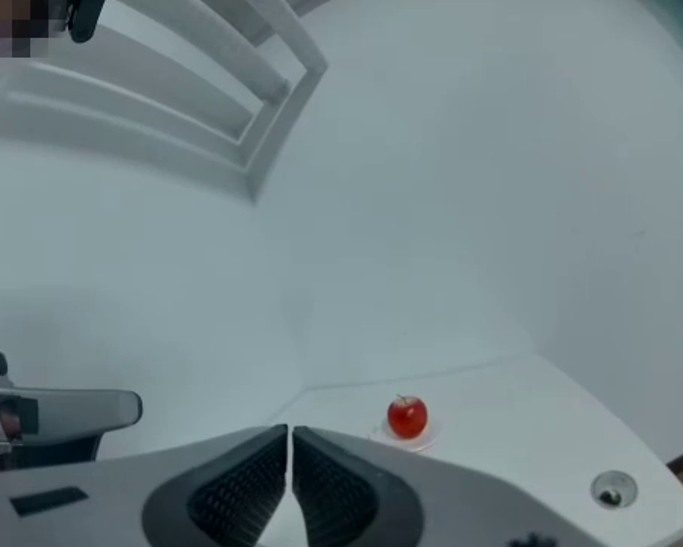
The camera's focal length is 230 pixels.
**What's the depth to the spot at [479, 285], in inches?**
~25.1 inches

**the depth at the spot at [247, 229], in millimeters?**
~844 millimeters

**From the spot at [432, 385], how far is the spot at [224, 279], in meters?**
~0.703 meters

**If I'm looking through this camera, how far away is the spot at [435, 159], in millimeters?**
~692 millimeters

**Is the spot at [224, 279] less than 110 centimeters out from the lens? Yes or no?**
yes

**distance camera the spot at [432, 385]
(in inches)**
~23.9 inches

